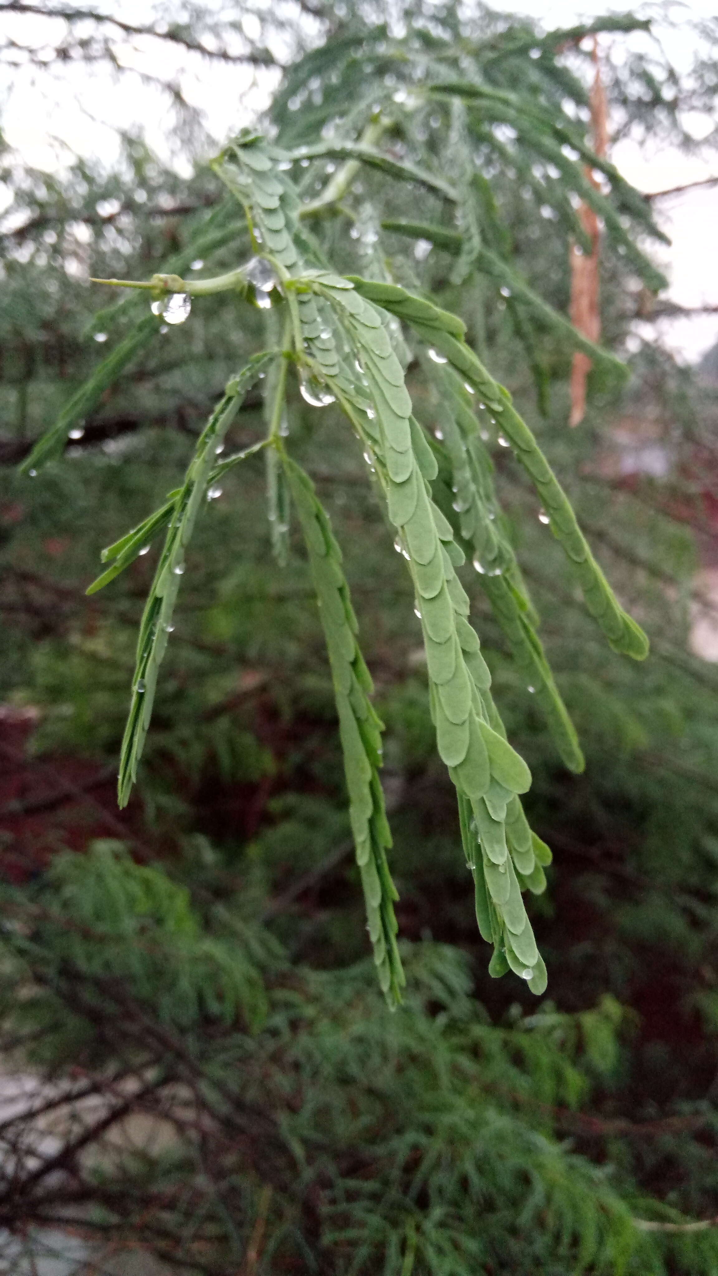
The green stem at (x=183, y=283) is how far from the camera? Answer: 0.150 m.
